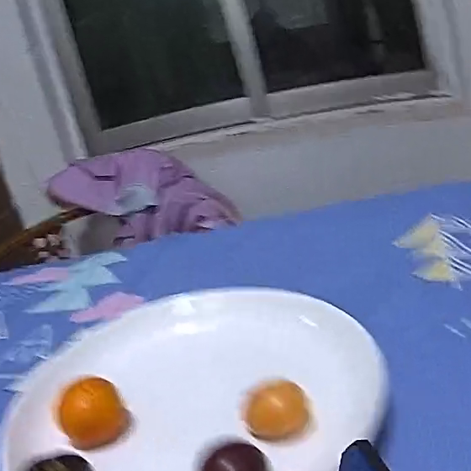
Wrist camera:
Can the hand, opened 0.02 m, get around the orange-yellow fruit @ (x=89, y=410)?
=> no
